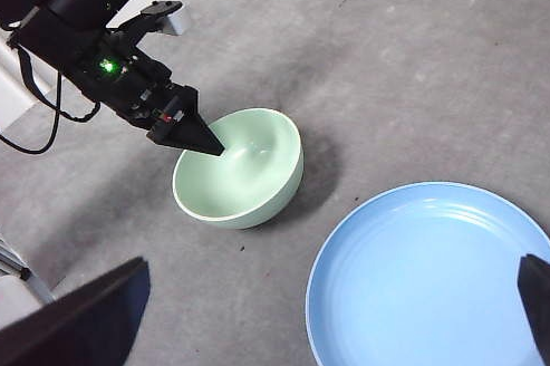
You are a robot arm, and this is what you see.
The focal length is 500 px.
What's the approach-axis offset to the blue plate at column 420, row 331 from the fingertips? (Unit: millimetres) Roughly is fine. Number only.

208

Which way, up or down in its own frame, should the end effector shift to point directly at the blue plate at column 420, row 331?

down

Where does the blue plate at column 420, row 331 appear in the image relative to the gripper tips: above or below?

below

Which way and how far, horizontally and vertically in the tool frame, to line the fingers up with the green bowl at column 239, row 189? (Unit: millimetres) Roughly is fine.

101 to the left / 160 down

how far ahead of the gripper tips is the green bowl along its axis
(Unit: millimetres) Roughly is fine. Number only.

382

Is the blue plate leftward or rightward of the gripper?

right

